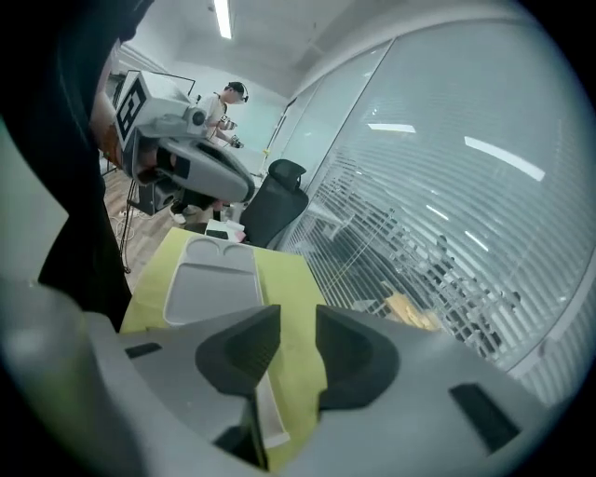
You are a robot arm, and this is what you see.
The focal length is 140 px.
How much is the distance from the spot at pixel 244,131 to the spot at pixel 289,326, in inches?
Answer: 145.1 inches
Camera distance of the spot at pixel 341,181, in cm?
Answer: 62.6 centimetres
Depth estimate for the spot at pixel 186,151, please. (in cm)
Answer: 9.2 centimetres
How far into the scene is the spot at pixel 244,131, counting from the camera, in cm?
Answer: 264.7 centimetres
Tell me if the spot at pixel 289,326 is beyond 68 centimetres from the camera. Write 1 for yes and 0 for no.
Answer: 0
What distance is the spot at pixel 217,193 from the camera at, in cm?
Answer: 11.6 centimetres
